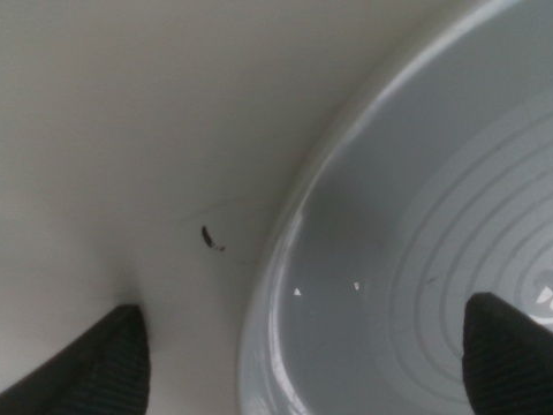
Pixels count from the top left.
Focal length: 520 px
Measured along the approach axis, the fingertips are short of the white bowl seen at <477, 189> by 1.1 cm.
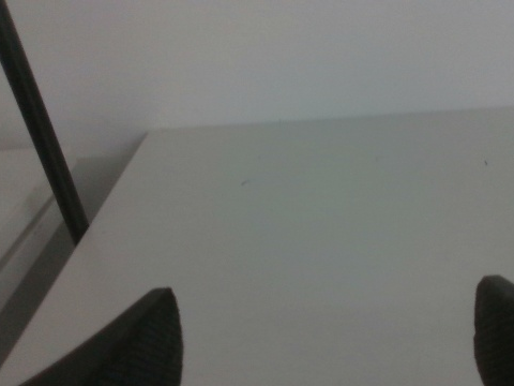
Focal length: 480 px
Measured along the approach axis, the fingertips are short of the dark pole seen at <33, 118> by 30.5 cm.
